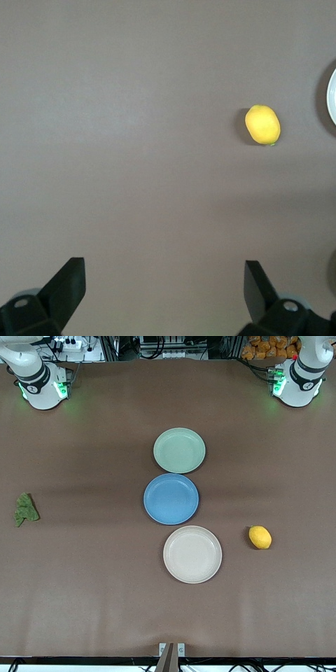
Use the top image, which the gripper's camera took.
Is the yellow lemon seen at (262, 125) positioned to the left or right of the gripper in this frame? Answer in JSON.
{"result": "right"}
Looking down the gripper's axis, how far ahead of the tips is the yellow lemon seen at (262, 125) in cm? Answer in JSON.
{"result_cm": 38.6}
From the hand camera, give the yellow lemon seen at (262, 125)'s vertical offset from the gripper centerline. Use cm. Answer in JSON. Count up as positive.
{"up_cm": 11.9}
